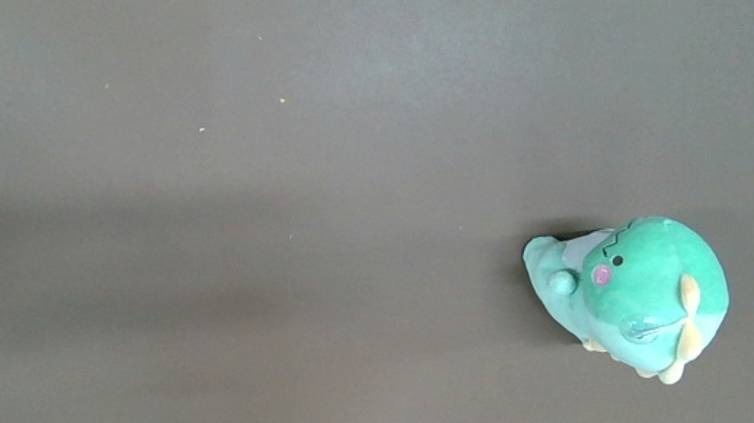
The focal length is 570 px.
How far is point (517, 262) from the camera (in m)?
0.59
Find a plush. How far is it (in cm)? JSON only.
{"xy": [633, 294], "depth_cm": 42.4}
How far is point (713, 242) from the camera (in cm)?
58.6
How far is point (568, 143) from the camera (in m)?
0.56
